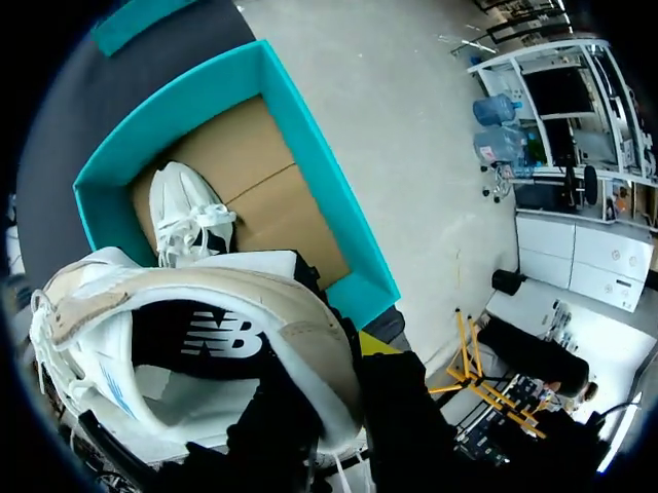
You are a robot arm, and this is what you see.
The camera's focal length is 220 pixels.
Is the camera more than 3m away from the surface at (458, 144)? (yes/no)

No

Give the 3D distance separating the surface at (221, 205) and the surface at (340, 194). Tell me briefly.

0.159m or so.

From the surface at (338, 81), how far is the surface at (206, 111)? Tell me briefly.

I get 1.136m.

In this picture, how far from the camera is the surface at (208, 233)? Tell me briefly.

Depth: 0.223m.

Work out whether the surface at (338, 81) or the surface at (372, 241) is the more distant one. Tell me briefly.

the surface at (338, 81)

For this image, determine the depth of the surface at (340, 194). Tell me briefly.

Somewhere near 0.229m.

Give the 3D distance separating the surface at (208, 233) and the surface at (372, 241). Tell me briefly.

Around 0.196m, point to point.

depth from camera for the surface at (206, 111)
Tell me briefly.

That's 0.218m.

